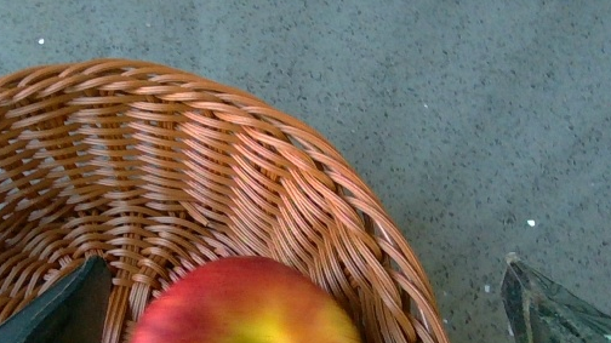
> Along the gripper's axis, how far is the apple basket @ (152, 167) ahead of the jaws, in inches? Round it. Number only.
4
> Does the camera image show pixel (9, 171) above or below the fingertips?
above
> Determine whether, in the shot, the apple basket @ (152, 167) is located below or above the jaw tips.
above
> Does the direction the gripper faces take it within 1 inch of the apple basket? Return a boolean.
false
